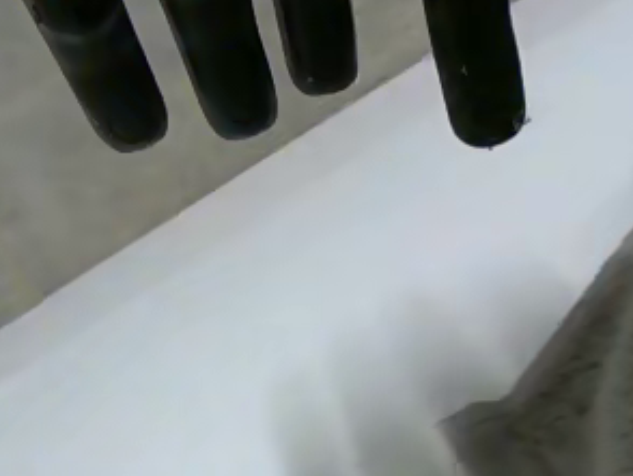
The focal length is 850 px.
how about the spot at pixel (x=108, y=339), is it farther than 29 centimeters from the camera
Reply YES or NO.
YES

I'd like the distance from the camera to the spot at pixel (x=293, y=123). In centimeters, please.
64.3 centimeters

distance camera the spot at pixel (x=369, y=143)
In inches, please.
20.6 inches

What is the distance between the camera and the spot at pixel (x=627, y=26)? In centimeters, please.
44.2 centimeters

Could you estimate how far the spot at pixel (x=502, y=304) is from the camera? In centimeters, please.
27.1 centimeters

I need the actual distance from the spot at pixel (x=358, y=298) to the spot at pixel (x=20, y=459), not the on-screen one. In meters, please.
0.179 meters

